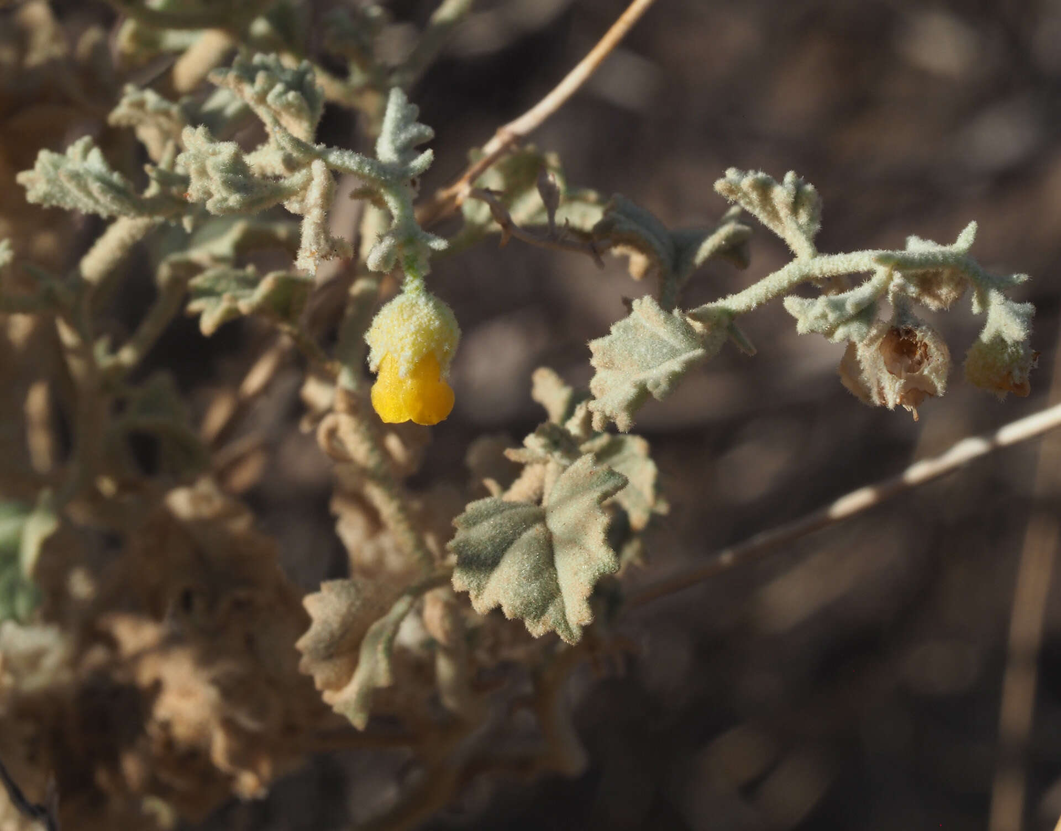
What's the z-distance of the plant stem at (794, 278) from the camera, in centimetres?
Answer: approx. 16.4 cm
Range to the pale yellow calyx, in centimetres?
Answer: approx. 15.7 cm
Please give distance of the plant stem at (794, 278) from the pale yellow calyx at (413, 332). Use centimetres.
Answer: approx. 3.6 cm
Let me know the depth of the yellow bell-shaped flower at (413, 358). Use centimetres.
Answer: approx. 15.7 cm
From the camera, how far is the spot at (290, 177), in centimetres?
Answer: approx. 15.8 cm
